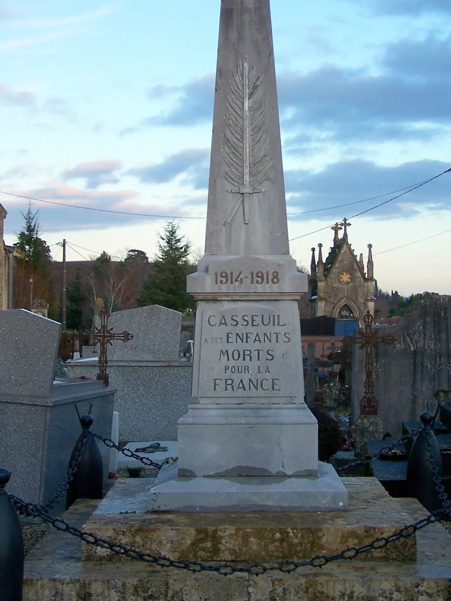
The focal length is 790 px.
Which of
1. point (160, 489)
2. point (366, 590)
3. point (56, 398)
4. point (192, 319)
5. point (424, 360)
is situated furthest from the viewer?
point (192, 319)

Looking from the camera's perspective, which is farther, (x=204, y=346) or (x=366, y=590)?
(x=204, y=346)

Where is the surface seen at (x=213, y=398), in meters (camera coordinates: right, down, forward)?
(-0.08, 0.65, 5.31)

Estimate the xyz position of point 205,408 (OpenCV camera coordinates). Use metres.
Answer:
(-0.13, 0.72, 5.26)

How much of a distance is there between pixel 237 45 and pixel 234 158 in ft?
2.72

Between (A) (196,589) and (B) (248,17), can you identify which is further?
(B) (248,17)

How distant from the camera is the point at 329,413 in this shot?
12123 mm

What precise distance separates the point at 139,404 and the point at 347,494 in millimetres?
6875

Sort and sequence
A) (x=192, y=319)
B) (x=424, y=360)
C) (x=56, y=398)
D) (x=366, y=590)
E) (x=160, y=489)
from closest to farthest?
(x=366, y=590) → (x=160, y=489) → (x=56, y=398) → (x=424, y=360) → (x=192, y=319)

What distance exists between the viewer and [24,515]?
241 inches

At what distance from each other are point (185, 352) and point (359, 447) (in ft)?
17.5

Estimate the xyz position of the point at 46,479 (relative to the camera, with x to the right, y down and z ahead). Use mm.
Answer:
(-1404, 1407, 6305)

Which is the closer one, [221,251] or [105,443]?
[221,251]

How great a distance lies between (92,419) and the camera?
5.90 meters

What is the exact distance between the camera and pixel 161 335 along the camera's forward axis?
39.0 feet

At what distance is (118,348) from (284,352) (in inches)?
275

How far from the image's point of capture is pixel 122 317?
12.1 m

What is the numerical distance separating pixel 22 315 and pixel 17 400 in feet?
2.21

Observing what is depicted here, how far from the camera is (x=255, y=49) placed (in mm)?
5538

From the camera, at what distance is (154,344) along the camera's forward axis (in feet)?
38.9

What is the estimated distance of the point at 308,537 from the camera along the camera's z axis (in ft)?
14.8

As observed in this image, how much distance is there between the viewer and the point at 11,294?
65.8ft

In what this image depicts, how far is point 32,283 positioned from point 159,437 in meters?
30.0
